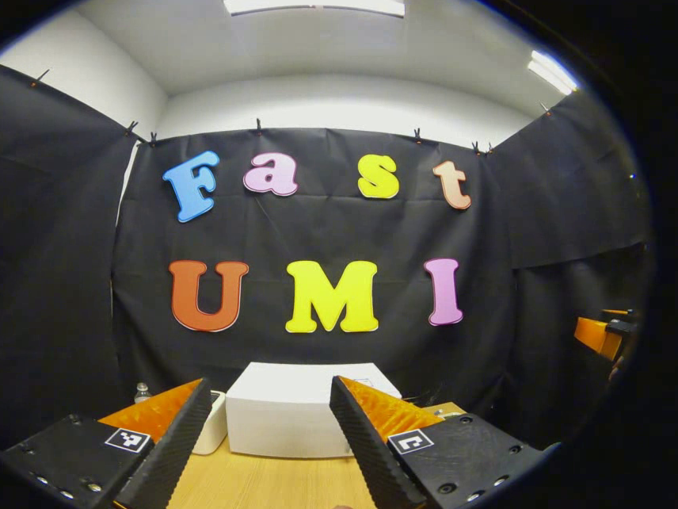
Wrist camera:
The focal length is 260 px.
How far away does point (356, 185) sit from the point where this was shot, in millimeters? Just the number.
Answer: 991
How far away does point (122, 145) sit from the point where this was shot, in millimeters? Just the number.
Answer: 735
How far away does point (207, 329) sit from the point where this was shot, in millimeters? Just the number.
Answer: 767
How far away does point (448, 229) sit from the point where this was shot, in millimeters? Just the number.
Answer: 998
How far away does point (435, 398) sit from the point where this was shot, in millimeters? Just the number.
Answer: 831
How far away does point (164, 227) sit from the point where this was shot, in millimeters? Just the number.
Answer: 821
